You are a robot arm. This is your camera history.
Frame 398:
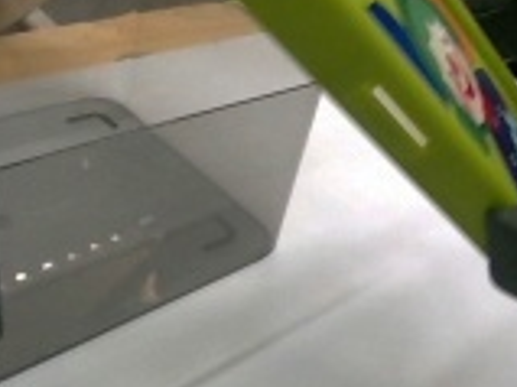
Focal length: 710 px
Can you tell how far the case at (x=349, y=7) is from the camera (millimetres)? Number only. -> 107
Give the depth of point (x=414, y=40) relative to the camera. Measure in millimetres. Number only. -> 137
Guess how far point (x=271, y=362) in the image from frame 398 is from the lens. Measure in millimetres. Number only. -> 295
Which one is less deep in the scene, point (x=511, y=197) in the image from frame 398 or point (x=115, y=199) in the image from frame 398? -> point (x=511, y=197) in the image from frame 398
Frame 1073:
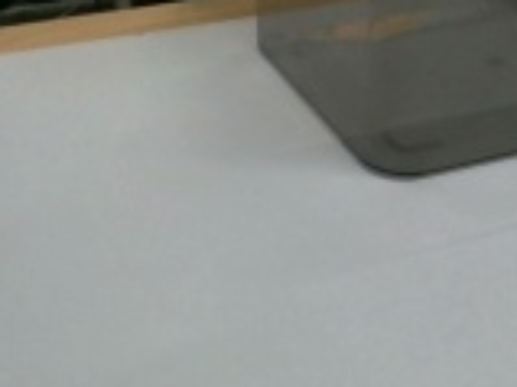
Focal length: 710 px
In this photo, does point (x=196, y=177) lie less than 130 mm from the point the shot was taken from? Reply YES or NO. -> NO
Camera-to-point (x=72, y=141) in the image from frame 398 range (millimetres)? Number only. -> 395
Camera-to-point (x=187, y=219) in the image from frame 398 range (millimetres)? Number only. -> 283
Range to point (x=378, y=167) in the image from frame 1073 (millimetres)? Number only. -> 300
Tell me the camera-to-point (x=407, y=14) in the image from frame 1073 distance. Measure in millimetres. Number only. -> 255
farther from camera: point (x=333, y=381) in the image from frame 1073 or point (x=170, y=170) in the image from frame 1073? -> point (x=170, y=170) in the image from frame 1073
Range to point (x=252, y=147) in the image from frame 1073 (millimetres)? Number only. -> 319
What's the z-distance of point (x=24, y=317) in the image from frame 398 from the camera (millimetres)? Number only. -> 249
